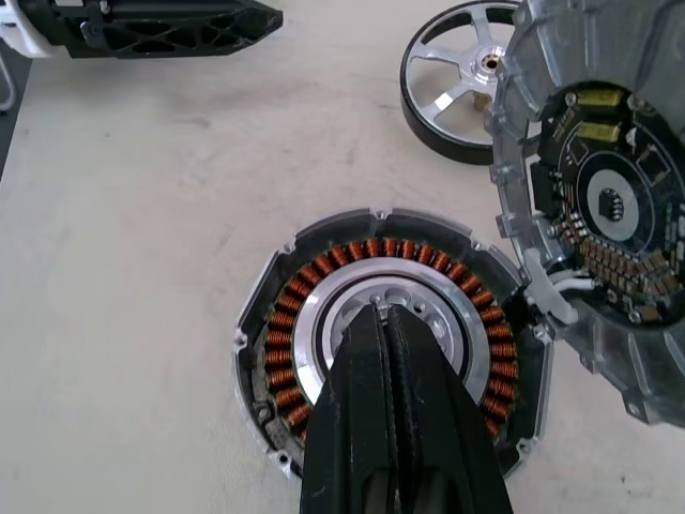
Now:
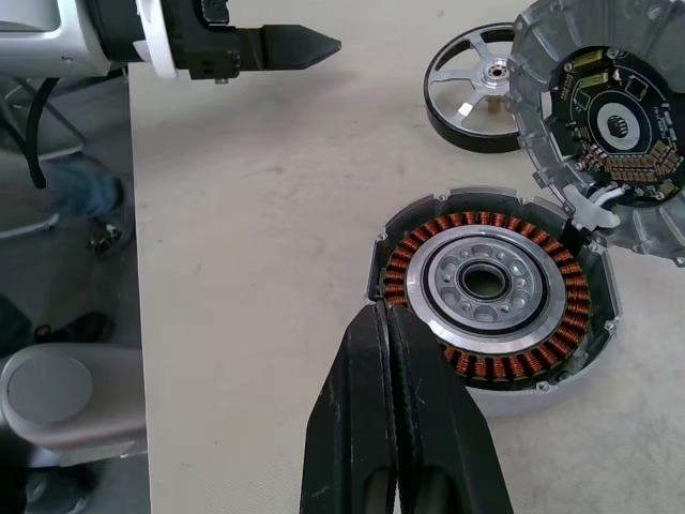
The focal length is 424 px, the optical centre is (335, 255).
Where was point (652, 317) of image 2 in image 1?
[583, 420]
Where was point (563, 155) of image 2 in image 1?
[536, 209]
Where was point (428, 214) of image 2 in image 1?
[360, 229]
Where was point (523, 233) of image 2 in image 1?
[463, 288]
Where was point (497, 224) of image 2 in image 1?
[436, 266]
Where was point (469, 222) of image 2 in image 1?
[404, 254]
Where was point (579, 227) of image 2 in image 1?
[530, 302]
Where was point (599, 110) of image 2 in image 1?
[595, 174]
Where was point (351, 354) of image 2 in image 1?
on the gripper
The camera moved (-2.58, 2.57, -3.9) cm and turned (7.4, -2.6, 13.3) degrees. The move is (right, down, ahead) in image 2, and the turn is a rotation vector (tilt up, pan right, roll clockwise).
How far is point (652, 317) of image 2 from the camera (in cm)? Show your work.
In image 1: (583, 420)
Lens distortion: small
Corrected for the turn = (583, 420) rotated by (-7.4, 2.6, -13.3) degrees = (665, 422)
Parallax in y = 422 - 317 = 105 px
Pixels from centre = 422 - 255 = 167 px
Depth = (focal length · move down - pixels from centre · move ahead) / parallax = (424 · 2.57 - 167 · (-3.9)) / 105 = (1089.68 - (-651.3)) / 105 = 1740.98 / 105 = 16.6 cm
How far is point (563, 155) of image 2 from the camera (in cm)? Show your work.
In image 1: (536, 209)
Lens distortion: small
Corrected for the turn = (536, 209) rotated by (-7.4, 2.6, -13.3) degrees = (547, 215)
Parallax in y = 215 - 155 = 60 px
Pixels from centre = 215 - 255 = -40 px
Depth = (focal length · move down - pixels from centre · move ahead) / parallax = (424 · 2.57 - (-40) · (-3.9)) / 60 = (1089.68 - 156) / 60 = 933.68 / 60 = 15.6 cm
